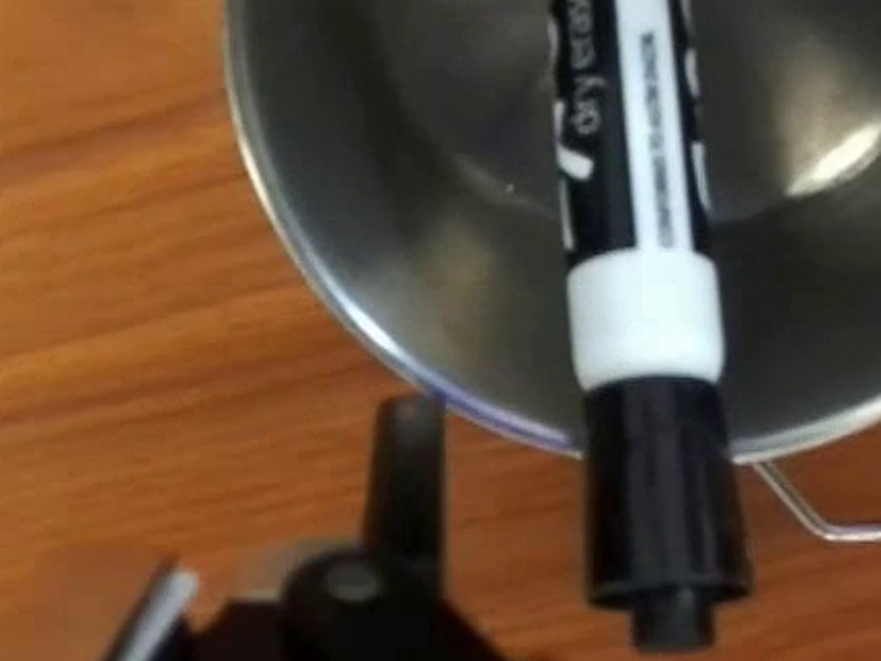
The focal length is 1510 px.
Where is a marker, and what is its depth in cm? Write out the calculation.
Position in the image: (629, 56)
Endpoints: (559, 176), (702, 164)
Size in pixels = sqrt((702 - 559)^2 + (176 - 164)^2) = 144 px
True size ≈ 1.7 cm
Distance = focal length * true size / size in pixels = 1510 * 1.7 / 144 = 17.8 cm
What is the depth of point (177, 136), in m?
0.245
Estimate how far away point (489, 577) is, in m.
0.273
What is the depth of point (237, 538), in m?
0.274
